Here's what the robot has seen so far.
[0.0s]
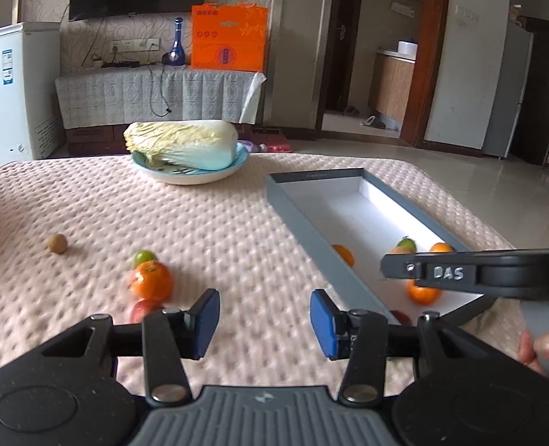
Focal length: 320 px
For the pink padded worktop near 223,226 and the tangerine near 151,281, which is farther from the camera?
pink padded worktop
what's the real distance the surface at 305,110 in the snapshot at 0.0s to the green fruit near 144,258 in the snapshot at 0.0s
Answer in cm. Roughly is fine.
216
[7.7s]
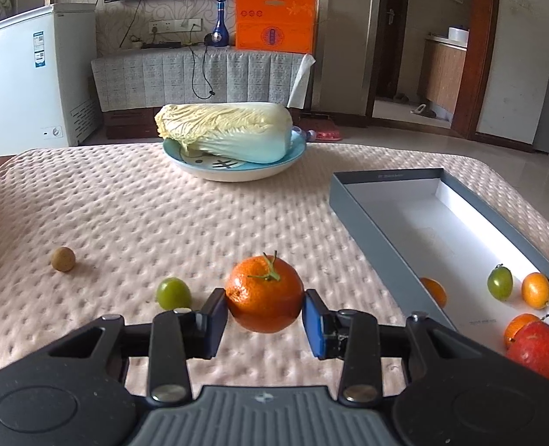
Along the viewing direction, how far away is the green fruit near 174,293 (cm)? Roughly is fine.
23
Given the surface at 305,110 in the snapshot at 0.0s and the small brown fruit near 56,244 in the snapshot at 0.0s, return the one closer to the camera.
small brown fruit near 56,244 in the snapshot at 0.0s
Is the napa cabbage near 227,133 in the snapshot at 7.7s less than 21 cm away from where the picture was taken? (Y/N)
N
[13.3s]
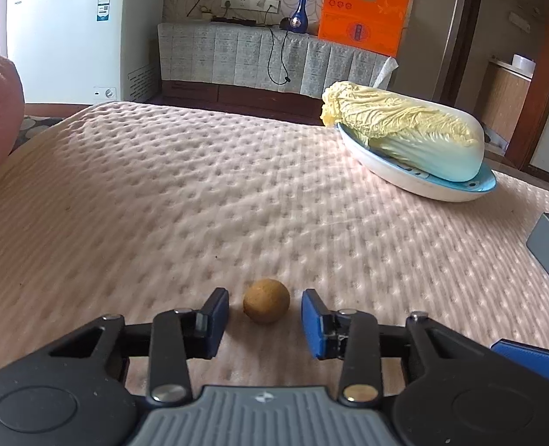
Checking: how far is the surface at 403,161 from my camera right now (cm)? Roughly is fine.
35
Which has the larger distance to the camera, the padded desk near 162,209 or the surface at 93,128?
surface at 93,128
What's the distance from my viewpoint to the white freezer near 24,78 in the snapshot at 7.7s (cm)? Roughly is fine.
121
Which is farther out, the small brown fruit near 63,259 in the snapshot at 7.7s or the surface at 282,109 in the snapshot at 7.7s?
surface at 282,109 in the snapshot at 7.7s
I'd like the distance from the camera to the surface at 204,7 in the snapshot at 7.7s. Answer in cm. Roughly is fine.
167
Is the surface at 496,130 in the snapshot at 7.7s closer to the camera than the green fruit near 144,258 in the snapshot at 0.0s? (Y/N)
N
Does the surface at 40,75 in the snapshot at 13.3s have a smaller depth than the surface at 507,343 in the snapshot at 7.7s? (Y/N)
N
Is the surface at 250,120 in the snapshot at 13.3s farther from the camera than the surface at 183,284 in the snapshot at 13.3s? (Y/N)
Y
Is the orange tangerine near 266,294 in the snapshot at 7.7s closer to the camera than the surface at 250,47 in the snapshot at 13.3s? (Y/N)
Y
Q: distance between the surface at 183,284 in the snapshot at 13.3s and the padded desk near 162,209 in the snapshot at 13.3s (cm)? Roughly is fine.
7
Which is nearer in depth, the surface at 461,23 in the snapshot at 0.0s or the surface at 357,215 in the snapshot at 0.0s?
surface at 357,215 in the snapshot at 0.0s
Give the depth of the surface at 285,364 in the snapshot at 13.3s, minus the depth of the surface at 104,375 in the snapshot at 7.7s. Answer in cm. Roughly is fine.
9
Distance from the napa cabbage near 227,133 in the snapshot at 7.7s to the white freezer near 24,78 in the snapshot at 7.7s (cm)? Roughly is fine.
164
